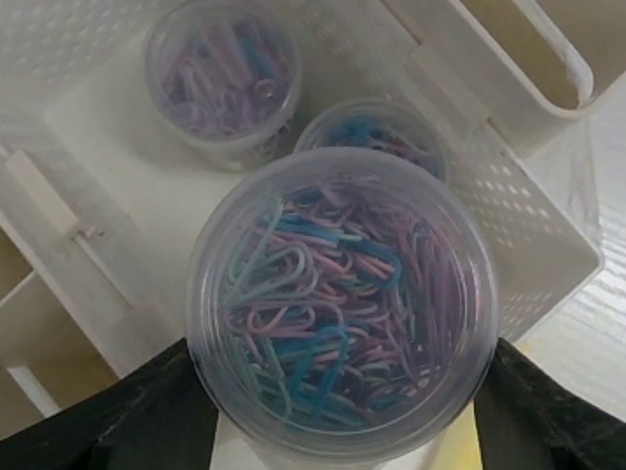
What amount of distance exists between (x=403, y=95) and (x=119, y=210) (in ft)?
0.45

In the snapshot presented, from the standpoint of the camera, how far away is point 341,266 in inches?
5.49

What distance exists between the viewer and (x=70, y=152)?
0.31 metres

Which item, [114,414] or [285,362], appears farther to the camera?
[285,362]

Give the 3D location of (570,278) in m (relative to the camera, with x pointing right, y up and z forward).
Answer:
(0.079, -0.013, 0.203)

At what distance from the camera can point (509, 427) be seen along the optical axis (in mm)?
104

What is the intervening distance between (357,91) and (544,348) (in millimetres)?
139

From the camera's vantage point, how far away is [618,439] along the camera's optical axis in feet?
0.27

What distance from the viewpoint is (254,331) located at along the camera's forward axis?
138 millimetres

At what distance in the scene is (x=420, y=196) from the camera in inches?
5.49

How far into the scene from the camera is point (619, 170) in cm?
30.2

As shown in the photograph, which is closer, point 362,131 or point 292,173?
point 292,173

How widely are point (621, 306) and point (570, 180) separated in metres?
0.06

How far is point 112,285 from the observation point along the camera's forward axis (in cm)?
20.2

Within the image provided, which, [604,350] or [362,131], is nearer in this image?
[362,131]

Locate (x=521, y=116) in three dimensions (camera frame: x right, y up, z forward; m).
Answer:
(0.058, 0.033, 0.186)

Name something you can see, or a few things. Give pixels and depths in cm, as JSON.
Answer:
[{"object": "perforated basket", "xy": [72, 4], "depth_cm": 27.1}]

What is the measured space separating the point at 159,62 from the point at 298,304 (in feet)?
0.53
